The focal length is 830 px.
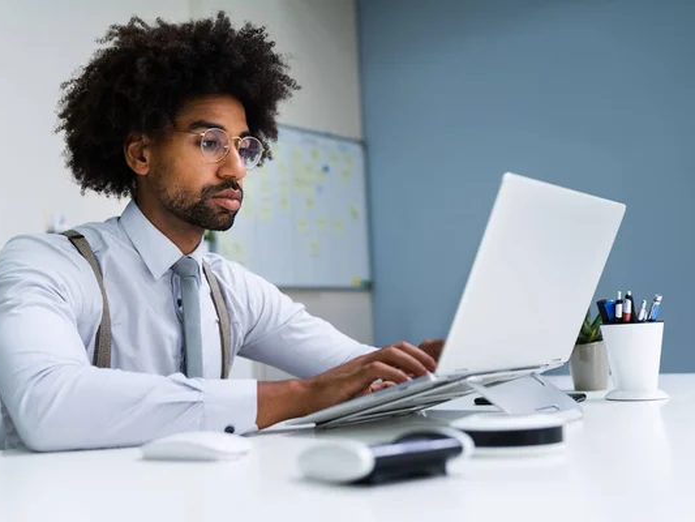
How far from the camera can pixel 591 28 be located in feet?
13.7

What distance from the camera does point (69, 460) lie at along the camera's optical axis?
38.1 inches

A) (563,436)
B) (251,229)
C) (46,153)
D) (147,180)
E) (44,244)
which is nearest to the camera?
(563,436)

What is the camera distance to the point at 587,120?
417 centimetres

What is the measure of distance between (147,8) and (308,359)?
8.05 ft

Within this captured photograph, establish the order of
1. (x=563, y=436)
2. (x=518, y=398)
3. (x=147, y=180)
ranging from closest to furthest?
(x=563, y=436) → (x=518, y=398) → (x=147, y=180)

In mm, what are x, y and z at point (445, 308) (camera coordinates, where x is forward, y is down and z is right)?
(4540, 259, 531)

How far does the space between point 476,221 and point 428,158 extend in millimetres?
468

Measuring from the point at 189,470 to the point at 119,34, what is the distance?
1259 millimetres

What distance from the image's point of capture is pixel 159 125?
1.65 m

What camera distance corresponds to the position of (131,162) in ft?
5.65

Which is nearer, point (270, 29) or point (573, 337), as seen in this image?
point (573, 337)

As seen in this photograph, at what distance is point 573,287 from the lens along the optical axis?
1.14 meters

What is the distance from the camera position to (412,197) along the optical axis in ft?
15.4

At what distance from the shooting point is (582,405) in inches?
52.5

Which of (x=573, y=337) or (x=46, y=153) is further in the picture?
(x=46, y=153)

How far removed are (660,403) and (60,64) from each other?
2.69m

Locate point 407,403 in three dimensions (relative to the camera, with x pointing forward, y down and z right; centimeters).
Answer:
(110, 19, 8)

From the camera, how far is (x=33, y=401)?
3.49 ft

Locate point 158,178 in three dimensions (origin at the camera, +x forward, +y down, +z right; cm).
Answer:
(165, -16, -38)

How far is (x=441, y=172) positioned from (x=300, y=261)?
928mm

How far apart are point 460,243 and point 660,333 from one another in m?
3.12

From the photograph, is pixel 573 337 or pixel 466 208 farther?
pixel 466 208
